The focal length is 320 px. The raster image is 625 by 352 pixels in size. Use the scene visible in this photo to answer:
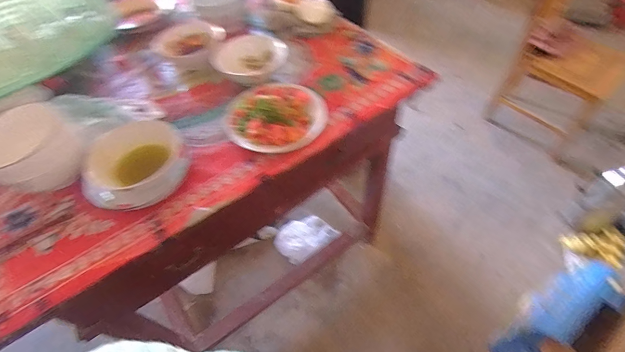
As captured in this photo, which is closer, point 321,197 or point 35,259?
point 35,259

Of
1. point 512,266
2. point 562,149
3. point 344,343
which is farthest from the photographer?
point 562,149

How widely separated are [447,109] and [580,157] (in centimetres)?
65.4

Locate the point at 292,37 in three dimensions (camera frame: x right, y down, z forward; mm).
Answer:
(-51, -361, 830)

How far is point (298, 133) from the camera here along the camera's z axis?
0.625m

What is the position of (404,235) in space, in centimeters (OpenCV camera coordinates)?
(43.5, 28.0, 150.5)

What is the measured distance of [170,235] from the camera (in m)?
0.553

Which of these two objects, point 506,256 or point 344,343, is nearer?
point 344,343

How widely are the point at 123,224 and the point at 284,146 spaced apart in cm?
32.0

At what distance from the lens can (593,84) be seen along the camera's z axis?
1.439 m

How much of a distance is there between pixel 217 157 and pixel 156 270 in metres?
0.246

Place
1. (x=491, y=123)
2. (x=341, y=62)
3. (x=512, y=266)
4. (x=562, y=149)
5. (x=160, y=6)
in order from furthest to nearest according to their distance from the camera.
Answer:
(x=491, y=123) > (x=562, y=149) > (x=512, y=266) > (x=160, y=6) > (x=341, y=62)

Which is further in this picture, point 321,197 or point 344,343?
point 321,197

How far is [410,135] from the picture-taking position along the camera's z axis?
1688 mm

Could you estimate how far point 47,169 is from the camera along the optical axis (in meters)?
0.543

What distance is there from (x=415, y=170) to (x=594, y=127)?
3.850ft

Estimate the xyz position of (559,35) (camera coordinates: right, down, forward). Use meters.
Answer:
(1.131, -0.643, 1.454)

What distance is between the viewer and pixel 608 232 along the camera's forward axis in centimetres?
132.8

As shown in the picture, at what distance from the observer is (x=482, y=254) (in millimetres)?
1428

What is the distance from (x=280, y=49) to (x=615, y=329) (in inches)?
46.92

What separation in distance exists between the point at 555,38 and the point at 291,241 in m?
1.528

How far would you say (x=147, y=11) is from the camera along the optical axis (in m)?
0.941

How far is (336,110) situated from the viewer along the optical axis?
2.215 feet
